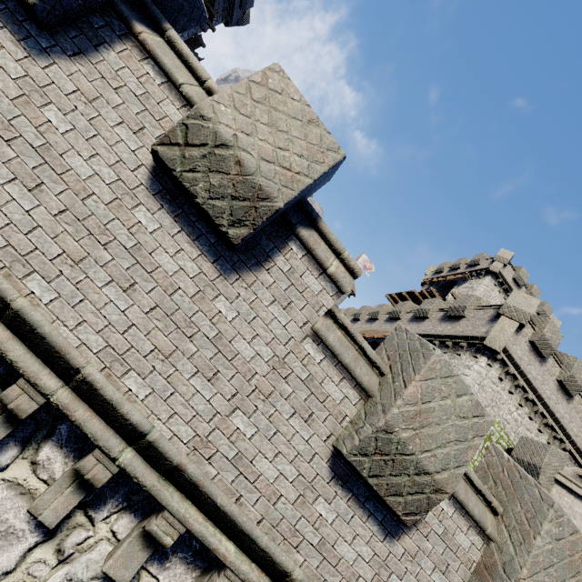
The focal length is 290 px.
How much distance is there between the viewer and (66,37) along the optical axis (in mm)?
3152

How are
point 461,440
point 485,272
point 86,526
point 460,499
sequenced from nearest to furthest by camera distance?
point 86,526 < point 461,440 < point 460,499 < point 485,272

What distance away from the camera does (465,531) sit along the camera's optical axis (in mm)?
4223

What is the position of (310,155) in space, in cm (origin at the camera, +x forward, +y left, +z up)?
(340, -23, 158)

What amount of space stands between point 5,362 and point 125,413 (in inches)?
57.3

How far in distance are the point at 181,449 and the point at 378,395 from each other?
96.8 inches

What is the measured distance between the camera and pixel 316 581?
3.45 meters

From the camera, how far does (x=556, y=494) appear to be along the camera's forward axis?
12961mm

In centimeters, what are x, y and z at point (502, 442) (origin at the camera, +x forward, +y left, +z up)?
(1516, -1102, -789)

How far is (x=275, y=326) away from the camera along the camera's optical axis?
3.58 metres

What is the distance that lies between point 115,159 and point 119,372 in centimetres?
229

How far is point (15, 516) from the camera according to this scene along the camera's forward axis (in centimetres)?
298

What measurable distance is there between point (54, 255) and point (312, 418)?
3.36 meters

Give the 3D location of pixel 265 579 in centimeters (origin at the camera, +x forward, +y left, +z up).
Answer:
(338, 29, -335)

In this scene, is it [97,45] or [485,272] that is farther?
[485,272]

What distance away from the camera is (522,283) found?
104ft

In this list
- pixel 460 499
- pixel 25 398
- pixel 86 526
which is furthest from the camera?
pixel 460 499

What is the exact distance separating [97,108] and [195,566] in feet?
17.7

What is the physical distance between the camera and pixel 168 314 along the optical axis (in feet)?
10.5

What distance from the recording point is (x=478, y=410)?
388 centimetres

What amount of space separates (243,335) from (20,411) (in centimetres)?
223

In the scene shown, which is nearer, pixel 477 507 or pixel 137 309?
pixel 137 309

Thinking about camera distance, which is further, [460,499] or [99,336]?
[460,499]
